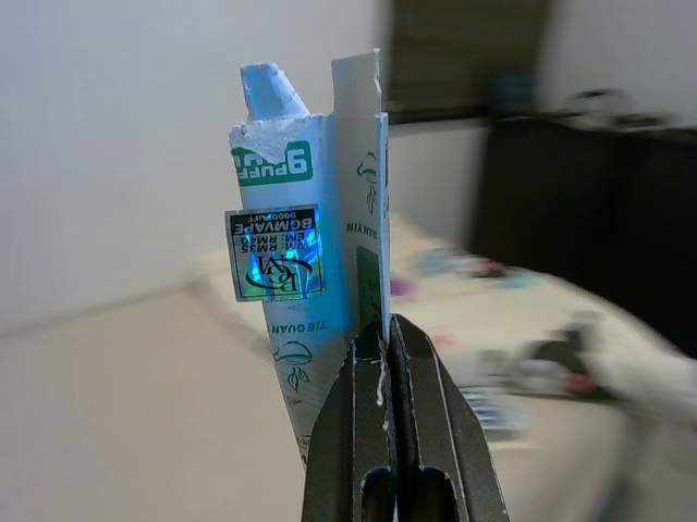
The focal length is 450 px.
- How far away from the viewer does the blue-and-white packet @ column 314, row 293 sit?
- 11 centimeters
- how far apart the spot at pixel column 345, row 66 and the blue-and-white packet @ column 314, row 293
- 5 centimeters
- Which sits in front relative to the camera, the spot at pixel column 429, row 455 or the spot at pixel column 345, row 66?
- The spot at pixel column 429, row 455
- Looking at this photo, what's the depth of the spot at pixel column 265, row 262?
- 11 centimeters
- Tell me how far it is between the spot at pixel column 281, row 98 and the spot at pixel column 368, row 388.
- 7 centimeters
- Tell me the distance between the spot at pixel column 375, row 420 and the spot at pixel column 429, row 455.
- 1 centimeter
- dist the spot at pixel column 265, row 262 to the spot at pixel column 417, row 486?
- 6 centimeters
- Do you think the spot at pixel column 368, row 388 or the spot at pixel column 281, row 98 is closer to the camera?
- The spot at pixel column 368, row 388
